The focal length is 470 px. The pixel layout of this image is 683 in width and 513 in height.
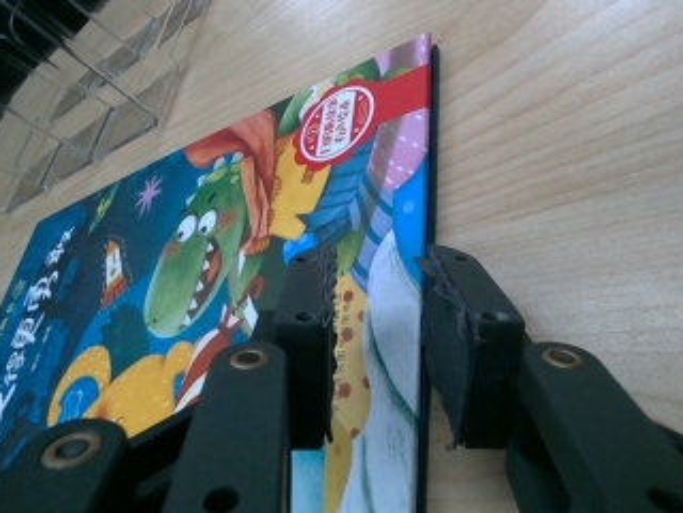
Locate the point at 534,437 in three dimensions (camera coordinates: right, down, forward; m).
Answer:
(0.028, 0.026, 0.068)

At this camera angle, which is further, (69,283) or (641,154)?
(69,283)

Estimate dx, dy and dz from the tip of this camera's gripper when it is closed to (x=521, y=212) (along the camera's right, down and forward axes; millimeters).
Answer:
(36, -17, 3)

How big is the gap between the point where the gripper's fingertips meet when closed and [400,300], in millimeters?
9

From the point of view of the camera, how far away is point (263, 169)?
178mm

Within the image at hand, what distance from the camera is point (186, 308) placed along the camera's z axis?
0.168 m

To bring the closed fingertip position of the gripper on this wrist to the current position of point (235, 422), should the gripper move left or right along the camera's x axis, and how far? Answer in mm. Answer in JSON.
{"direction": "left", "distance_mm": 21}

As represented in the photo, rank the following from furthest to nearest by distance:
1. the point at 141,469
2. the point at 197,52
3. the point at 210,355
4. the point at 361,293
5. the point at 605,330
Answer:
1. the point at 197,52
2. the point at 210,355
3. the point at 361,293
4. the point at 605,330
5. the point at 141,469

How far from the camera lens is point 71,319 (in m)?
0.219

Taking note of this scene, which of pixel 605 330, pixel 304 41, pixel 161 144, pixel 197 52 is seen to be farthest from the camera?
pixel 197 52

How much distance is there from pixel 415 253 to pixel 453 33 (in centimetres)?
8.7

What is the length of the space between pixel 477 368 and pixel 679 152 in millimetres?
72

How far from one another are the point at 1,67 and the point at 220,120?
0.222 metres

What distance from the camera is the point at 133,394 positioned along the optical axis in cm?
16.5

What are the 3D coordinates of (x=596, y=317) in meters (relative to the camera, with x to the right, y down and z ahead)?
(0.053, 0.013, 0.096)

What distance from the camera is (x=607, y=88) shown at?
4.56 inches

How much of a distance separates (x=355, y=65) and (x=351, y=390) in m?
0.131

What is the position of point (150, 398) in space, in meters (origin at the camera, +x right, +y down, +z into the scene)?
(-0.065, 0.048, 0.158)

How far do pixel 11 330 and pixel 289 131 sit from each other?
0.205 metres

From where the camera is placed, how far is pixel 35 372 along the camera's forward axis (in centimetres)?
21.8

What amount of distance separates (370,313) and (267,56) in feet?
0.556

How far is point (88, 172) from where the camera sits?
0.327m

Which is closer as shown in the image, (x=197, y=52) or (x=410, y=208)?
(x=410, y=208)

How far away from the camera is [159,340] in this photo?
17.0 centimetres

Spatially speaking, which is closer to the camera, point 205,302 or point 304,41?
point 205,302

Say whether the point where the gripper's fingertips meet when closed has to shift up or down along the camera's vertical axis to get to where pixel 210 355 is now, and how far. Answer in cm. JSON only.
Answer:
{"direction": "down", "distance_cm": 2.5}

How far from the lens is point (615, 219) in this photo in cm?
10.2
